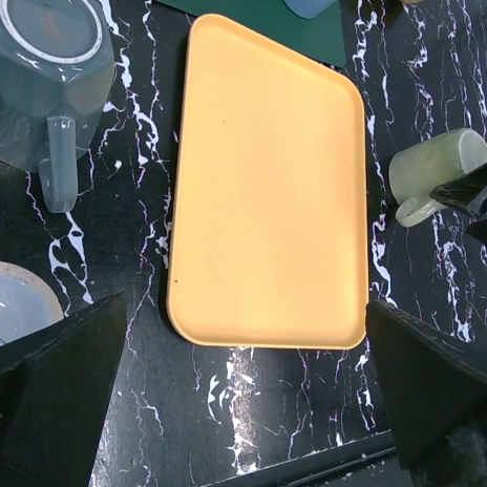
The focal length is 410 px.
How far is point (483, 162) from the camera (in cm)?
45.7
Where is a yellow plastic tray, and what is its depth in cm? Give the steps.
Pixel: (269, 257)
Edges: (264, 345), (283, 46)
Size in the image = sqrt((283 - 264)^2 + (345 - 46)^2) = 300 px
Real size ≈ 30.5 cm
Distance = focal length * real size / size in the image = 410 * 30.5 / 300 = 41.7 cm
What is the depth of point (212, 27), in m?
0.39
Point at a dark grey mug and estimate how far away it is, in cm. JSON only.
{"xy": [38, 57], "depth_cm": 19.6}
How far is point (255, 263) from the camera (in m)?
0.38
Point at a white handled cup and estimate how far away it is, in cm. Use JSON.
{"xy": [432, 163], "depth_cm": 45.3}
